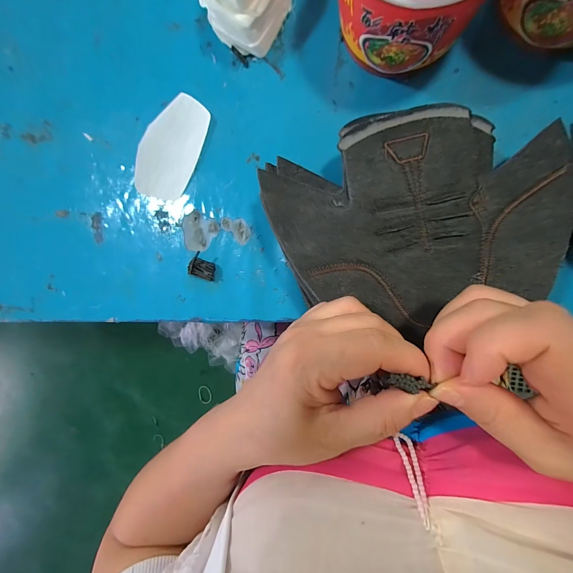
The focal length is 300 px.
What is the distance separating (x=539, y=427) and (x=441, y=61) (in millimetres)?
273

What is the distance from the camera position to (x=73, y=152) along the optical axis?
0.284 metres

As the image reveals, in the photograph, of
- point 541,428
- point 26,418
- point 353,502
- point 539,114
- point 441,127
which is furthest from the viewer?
point 26,418

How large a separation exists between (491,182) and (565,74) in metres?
0.134

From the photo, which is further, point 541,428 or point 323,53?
point 323,53

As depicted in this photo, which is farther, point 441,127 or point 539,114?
point 539,114

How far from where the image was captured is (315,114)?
260mm

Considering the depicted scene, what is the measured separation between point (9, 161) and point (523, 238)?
17.64 inches

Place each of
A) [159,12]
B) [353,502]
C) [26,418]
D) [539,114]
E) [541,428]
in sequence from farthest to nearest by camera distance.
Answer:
1. [26,418]
2. [159,12]
3. [539,114]
4. [353,502]
5. [541,428]

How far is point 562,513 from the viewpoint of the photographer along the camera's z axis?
0.471 ft

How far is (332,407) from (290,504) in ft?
0.211

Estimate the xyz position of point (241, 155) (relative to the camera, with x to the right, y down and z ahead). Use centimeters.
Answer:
(-4.0, -11.8, 26.8)

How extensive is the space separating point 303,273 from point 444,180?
113mm

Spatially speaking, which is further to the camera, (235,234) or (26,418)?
(26,418)

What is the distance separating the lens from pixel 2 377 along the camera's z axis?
118.3cm

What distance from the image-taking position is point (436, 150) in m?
0.199

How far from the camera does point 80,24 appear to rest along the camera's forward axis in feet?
0.922

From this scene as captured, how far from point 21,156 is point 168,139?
15.4 cm

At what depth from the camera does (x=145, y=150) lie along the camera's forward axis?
271 millimetres

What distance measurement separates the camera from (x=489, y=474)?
160 millimetres

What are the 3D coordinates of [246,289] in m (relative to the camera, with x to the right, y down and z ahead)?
(-0.037, 0.003, 0.271)

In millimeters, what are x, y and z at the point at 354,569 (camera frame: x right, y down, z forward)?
(33, 137, 145)

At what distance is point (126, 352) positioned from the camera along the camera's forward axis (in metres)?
1.185
